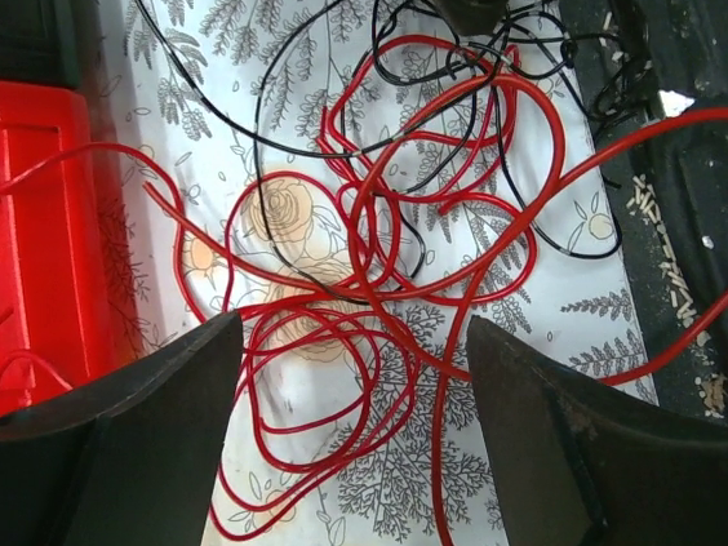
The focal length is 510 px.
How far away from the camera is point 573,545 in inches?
3.04

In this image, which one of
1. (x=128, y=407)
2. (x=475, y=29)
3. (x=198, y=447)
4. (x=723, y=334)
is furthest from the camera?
(x=723, y=334)

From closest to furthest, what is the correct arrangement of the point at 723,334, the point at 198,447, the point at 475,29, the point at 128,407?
1. the point at 128,407
2. the point at 198,447
3. the point at 475,29
4. the point at 723,334

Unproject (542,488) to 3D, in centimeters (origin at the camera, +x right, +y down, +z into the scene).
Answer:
(3.2, 3.8, 8.9)

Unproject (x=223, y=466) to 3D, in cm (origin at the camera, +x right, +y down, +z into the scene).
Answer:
(-5.6, 7.7, 20.0)

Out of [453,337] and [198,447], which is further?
[453,337]

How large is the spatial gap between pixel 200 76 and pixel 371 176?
9.5 centimetres

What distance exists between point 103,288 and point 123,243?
0.033 metres

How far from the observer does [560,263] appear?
17.2 cm

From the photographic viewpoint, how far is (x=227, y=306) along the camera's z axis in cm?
20.0

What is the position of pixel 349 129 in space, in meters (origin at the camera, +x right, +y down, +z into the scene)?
(-0.006, -0.053, 0.188)

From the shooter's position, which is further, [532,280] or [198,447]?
[532,280]

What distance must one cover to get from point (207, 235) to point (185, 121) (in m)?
0.048

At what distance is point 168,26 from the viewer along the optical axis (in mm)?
205

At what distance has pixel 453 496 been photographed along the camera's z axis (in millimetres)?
180

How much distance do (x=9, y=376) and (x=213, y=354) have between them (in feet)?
0.510

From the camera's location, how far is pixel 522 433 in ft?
0.329

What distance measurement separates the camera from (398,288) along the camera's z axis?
0.184 metres

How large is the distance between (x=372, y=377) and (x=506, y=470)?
81 millimetres

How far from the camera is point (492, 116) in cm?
17.6

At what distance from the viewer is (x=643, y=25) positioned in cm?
17.0

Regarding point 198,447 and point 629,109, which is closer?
point 198,447

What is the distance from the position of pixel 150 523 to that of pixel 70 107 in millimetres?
156
